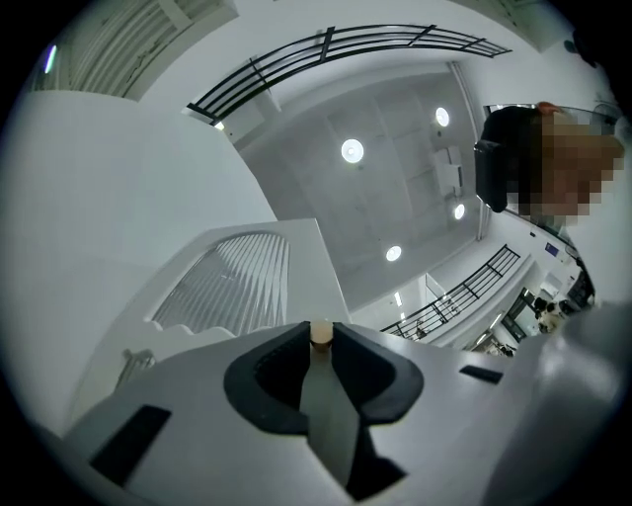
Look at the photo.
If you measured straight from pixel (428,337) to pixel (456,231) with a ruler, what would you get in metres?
4.58
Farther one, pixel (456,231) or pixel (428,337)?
pixel (456,231)
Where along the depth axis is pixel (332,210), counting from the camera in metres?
4.62
